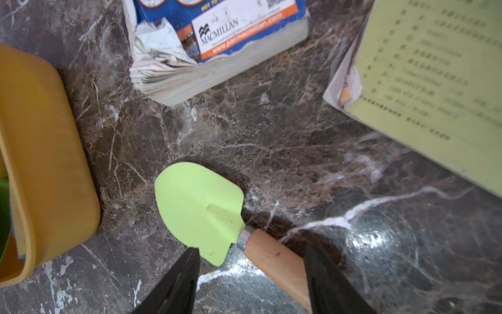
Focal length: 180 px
If the shallow yellow-orange plastic storage box at pixel [56, 203] were pushed a little toward the right edge of the frame, would it get farther from the centre?
(a) no (b) yes
-> a
Would telling the robot to swing its gripper leftward in the camera frame send it toward it or away from it, with respect to the shovel?
(a) toward it (b) away from it
-> a
Is the gripper's right side, from the camera's view, the side facing the shovel?
(a) no (b) yes
-> a
